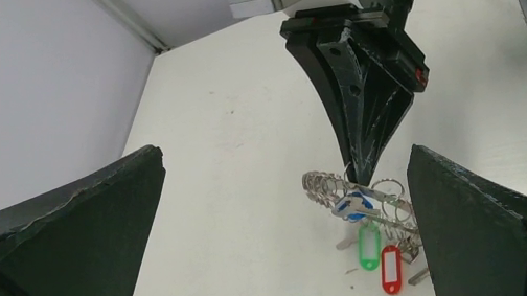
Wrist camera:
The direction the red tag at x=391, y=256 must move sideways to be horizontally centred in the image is left.
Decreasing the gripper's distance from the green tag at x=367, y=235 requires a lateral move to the right.
